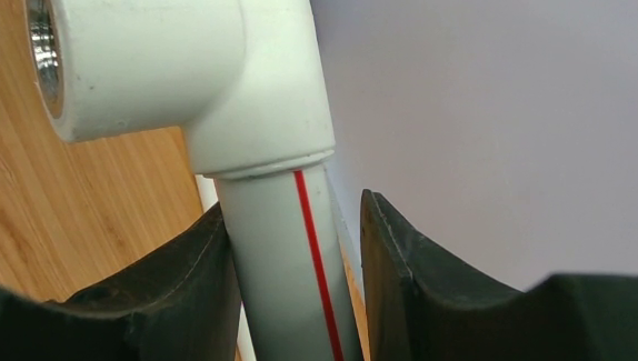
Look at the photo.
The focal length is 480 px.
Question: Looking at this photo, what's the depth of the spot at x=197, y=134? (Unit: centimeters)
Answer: around 9.6 centimeters

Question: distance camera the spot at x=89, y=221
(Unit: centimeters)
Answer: around 44.0 centimeters

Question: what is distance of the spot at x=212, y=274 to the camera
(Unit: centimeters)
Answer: around 9.4 centimeters

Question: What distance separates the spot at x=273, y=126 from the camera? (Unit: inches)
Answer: around 3.7 inches

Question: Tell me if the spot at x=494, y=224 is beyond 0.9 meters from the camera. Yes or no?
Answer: no

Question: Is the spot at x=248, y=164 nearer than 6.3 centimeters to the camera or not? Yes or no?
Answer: no

